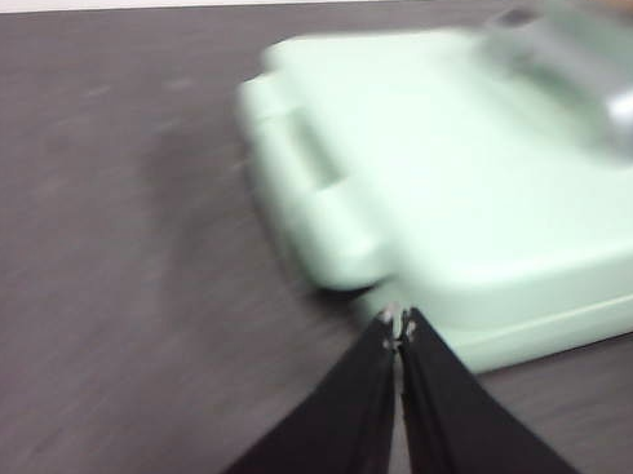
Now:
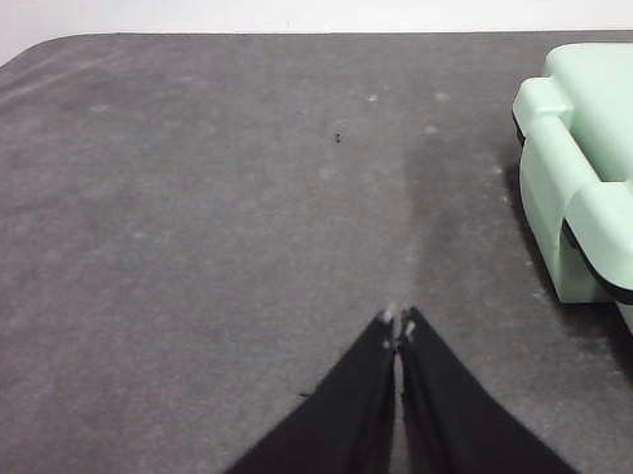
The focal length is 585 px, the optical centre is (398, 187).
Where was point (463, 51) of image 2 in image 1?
[198, 27]
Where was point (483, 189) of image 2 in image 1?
[225, 187]
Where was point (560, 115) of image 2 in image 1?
[280, 119]
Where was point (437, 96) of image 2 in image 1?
[168, 85]
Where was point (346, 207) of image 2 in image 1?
[76, 228]
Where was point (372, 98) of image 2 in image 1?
[97, 92]
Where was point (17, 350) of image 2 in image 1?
out of view
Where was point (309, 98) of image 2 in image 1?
[18, 98]
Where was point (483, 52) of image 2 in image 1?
[221, 28]
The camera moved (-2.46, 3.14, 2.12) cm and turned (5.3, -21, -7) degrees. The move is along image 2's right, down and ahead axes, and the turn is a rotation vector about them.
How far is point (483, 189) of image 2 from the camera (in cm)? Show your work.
In image 1: (225, 187)
Lens distortion: small
Without the rotation = (225, 187) rotated by (-5.3, 21, 7) degrees = (442, 233)
Parallax in y = 233 − 189 = 44 px
Pixels from centre = 233 − 187 = 46 px
Depth = (focal length × move down − pixels from centre × move ahead) / parallax = (585 × 3.14 − 46 × 2.12) / 44 = (1836.9 − 97.52) / 44 = 1739.38 / 44 = 39.5 cm
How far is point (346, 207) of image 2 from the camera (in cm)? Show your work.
In image 1: (76, 228)
Lens distortion: small
Without the rotation = (76, 228) rotated by (-5.3, 21, 7) degrees = (311, 252)
Parallax in y = 252 − 207 = 45 px
Pixels from centre = 252 − 187 = 65 px
Depth = (focal length × move down − pixels from centre × move ahead) / parallax = (585 × 3.14 − 65 × 2.12) / 45 = (1836.9 − 137.8) / 45 = 1699.1 / 45 = 37.8 cm
